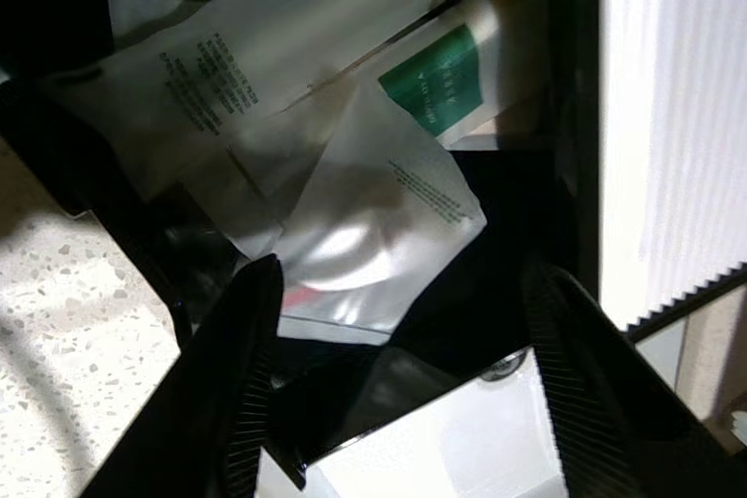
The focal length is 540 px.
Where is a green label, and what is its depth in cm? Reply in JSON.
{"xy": [430, 84], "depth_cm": 14.8}
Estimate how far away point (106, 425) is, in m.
0.22
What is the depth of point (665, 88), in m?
0.14
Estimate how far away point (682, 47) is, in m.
0.14
